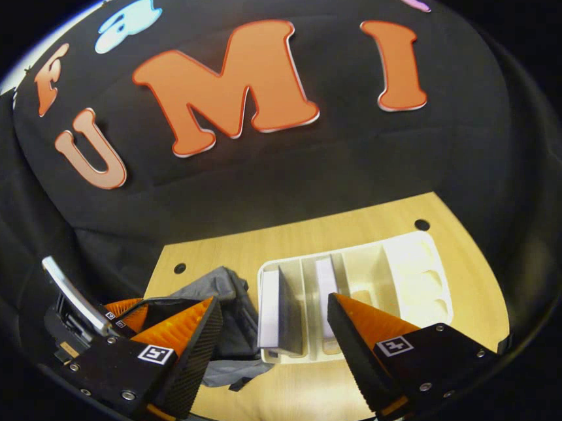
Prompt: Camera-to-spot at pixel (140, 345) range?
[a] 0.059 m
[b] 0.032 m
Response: [a] 0.059 m

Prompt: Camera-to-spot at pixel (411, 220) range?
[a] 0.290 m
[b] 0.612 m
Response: [b] 0.612 m

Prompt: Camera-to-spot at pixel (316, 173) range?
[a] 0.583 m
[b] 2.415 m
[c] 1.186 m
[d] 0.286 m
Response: [a] 0.583 m

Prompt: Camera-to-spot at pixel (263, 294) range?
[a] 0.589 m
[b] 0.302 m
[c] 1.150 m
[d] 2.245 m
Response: [b] 0.302 m

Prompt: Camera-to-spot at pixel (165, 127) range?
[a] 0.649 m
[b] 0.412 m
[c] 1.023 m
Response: [b] 0.412 m

